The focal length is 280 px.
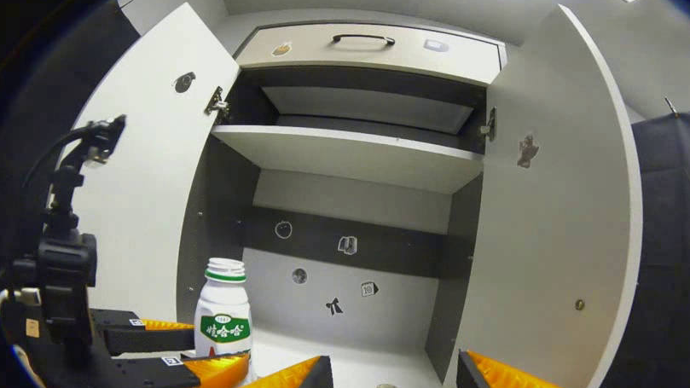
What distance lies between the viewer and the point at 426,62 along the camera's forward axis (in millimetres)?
416

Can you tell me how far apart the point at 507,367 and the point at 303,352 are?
1.607ft

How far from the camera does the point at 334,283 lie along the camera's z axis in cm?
59.5

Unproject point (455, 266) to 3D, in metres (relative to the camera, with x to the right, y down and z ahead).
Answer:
(0.208, 0.153, 0.465)

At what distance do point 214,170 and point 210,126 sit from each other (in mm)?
103

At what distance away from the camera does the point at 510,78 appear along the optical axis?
300 millimetres

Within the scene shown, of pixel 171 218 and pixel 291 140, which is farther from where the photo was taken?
pixel 291 140

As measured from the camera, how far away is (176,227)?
38.2 cm

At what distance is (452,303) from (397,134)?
470mm

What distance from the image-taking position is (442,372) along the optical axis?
37.2 centimetres

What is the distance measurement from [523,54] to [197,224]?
0.596 meters

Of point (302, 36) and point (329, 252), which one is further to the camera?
point (329, 252)

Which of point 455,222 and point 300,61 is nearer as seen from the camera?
point 300,61

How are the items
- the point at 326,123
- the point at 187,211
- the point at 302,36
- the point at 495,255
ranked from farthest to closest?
1. the point at 326,123
2. the point at 302,36
3. the point at 187,211
4. the point at 495,255

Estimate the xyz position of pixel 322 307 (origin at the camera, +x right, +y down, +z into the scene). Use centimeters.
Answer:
(-6.0, 29.7, 58.6)

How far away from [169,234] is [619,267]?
0.518 metres

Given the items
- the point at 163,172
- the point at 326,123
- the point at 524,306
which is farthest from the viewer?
the point at 326,123

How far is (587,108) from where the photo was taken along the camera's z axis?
0.139 metres

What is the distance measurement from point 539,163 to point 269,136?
397mm

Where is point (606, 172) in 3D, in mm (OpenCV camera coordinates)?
(167, -26, 116)

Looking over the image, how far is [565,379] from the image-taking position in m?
0.091

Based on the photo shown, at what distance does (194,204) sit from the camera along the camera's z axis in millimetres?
434

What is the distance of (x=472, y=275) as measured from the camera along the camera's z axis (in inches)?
12.63
